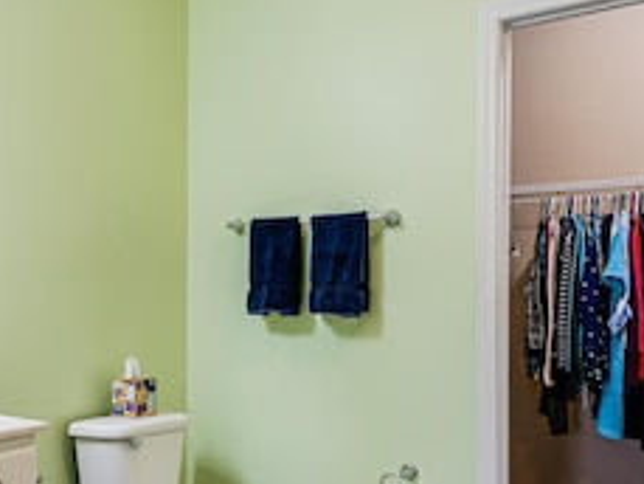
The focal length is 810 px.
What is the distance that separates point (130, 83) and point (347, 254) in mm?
961

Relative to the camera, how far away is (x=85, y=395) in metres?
2.54

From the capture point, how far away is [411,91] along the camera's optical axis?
2.73 metres

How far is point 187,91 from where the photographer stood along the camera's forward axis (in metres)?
3.11

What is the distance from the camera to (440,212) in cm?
266

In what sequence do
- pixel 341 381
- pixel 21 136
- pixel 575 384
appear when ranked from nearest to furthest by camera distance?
pixel 21 136 < pixel 341 381 < pixel 575 384

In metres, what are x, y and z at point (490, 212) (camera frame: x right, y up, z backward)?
(0.46, 0.08, -2.58)

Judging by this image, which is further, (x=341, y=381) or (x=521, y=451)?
(x=521, y=451)

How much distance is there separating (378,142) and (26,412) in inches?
55.9

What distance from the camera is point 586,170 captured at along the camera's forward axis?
13.0 ft

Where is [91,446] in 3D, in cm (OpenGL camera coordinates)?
(-72, -64, -240)

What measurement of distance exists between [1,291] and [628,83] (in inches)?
113

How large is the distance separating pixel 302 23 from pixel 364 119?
422mm

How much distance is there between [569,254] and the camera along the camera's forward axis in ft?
11.9

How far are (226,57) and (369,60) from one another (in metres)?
0.57

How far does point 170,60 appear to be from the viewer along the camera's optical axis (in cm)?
302

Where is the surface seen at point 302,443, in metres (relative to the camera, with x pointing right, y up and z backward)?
(-0.08, -0.70, -2.83)

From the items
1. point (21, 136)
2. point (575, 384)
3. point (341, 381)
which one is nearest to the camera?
point (21, 136)

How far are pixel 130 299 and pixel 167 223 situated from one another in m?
0.35

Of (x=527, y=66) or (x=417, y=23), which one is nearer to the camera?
(x=417, y=23)

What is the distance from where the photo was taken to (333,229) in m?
2.73

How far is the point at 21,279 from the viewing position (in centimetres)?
232
